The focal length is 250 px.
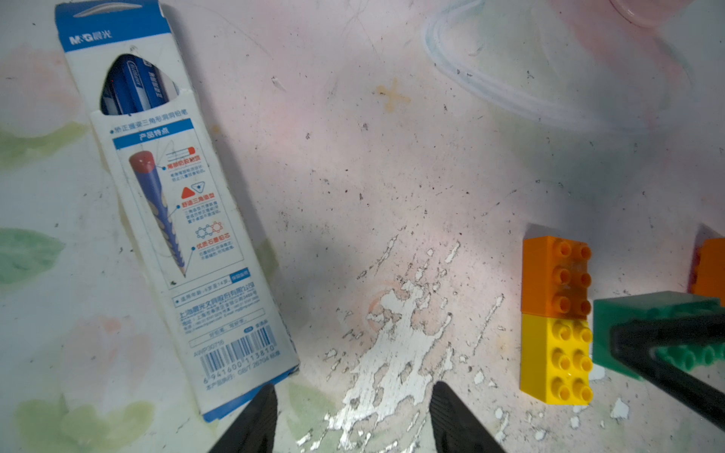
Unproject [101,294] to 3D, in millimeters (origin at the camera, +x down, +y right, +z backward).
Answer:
(24, -127, -127)

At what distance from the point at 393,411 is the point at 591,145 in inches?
9.40

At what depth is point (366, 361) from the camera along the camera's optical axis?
0.150 m

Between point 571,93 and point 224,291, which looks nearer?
point 224,291

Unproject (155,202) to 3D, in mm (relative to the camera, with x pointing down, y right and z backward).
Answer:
(-18, -95, -121)

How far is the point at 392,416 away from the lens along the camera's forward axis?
0.150 metres

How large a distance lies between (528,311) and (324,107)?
183mm

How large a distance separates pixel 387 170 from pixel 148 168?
12.8cm

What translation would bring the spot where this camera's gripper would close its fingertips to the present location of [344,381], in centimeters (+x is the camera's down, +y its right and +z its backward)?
(2.4, -0.6, -5.1)

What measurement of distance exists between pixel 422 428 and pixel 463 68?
0.228 m

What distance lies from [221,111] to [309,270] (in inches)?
3.95

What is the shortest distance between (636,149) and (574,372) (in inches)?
7.32

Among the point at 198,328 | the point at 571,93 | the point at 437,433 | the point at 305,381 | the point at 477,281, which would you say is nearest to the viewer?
the point at 437,433

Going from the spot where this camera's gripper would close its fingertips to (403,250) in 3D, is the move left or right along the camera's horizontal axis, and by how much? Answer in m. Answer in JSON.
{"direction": "right", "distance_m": 0.031}

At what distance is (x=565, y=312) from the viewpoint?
15.5cm

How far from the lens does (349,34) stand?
0.169 meters

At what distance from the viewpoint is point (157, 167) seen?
4.84 inches

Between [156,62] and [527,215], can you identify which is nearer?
[156,62]

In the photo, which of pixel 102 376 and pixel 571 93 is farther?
pixel 571 93

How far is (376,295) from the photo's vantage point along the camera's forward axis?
0.509 feet

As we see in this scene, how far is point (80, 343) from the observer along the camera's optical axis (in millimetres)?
123

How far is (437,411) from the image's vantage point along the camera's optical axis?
0.279ft

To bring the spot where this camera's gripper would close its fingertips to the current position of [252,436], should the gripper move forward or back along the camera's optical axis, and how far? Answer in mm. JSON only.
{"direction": "back", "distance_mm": 25}

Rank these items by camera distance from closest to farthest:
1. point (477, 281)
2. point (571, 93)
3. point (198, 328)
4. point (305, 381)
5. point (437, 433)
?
point (437, 433) < point (198, 328) < point (305, 381) < point (477, 281) < point (571, 93)

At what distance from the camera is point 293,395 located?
14.0 centimetres

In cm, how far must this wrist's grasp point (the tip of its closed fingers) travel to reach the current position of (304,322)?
5.8

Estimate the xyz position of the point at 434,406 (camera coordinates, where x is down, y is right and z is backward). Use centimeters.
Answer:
(5.4, 2.8, -9.0)
